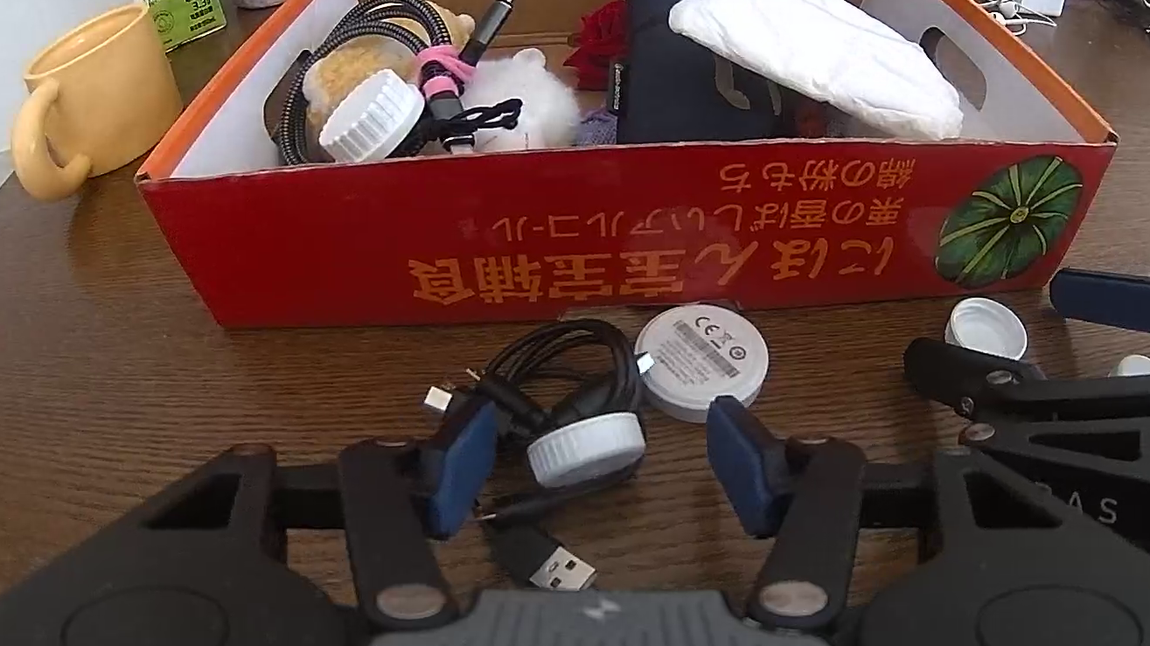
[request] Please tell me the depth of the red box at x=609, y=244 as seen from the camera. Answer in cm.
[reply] The depth is 19.0 cm.
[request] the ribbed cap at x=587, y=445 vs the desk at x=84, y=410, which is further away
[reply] The more distant is the desk.
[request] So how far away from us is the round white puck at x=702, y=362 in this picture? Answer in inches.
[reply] Approximately 7.6 in.
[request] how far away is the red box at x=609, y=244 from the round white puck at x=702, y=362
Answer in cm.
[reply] Estimated: 4.5 cm.
